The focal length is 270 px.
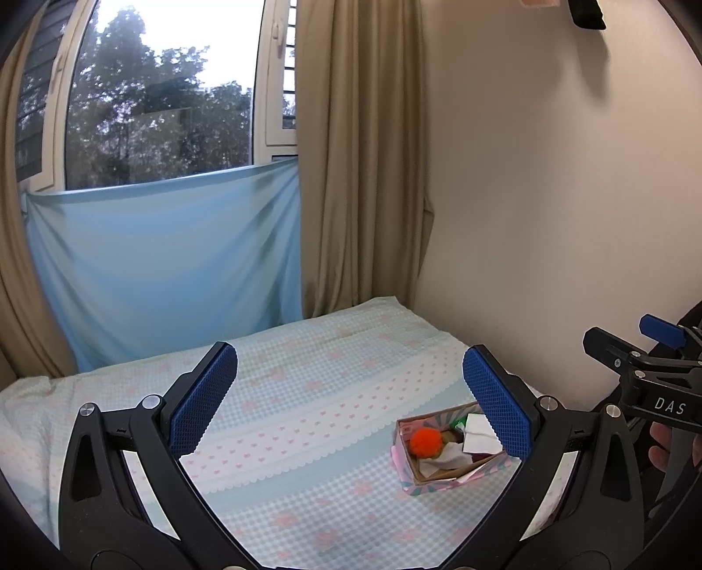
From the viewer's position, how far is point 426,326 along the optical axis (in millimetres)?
1092

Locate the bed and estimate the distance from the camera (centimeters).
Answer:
[307, 395], 76.1 centimeters

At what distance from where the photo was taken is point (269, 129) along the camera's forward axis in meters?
0.798

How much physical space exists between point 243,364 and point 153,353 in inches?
16.34

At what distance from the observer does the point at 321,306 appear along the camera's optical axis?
41.69 inches

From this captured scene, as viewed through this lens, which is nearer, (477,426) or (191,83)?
(477,426)

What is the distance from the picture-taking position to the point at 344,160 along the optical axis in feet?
2.509

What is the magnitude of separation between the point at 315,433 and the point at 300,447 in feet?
0.204

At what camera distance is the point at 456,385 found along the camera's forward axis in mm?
799

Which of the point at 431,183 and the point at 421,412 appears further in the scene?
the point at 431,183

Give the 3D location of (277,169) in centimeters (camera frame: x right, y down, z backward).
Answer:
(-25.9, -38.6, -91.3)

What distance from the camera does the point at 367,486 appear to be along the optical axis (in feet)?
1.579

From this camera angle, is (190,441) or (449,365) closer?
(190,441)

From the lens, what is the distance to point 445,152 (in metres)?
0.912

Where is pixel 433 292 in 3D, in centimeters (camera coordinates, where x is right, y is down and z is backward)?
(36.7, 7.5, -113.2)

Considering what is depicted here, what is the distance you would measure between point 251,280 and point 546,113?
119.8cm

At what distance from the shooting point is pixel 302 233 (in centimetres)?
88.9

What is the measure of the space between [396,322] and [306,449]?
65.0 centimetres
